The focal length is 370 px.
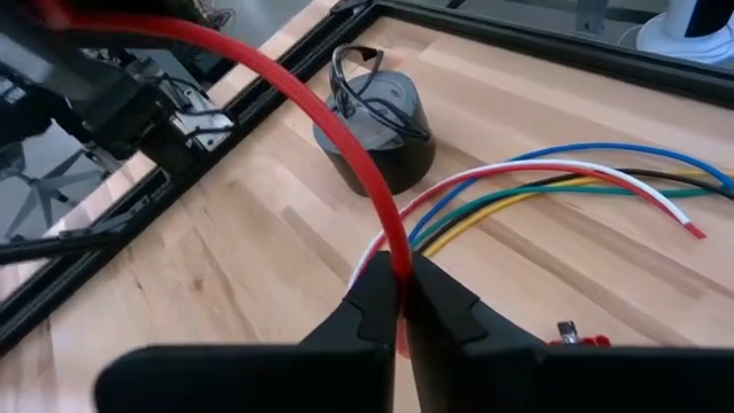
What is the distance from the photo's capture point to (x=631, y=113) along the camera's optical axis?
326 mm

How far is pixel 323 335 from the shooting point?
2.38 inches

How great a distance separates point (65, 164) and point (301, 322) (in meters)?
2.560

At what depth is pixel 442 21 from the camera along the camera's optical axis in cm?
48.2

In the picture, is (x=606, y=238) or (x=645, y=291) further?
(x=606, y=238)

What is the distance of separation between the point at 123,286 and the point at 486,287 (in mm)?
431

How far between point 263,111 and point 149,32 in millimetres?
449

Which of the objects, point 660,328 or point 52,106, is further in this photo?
point 52,106

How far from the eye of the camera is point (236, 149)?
0.522 m

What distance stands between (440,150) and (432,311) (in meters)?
0.325

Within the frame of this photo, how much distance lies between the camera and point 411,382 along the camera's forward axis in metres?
0.277

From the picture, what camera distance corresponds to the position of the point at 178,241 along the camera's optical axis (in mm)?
465

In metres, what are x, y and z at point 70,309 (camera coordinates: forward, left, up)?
(0.474, 0.380, -0.136)

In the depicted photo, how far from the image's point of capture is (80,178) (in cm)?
216.1

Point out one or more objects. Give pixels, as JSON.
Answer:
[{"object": "thick red cord", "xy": [301, 94]}, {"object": "small grey coil", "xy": [379, 127]}]

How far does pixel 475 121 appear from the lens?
38.8cm

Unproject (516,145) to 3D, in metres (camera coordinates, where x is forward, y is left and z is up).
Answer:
(0.354, -0.144, 0.056)

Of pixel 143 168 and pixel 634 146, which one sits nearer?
pixel 634 146
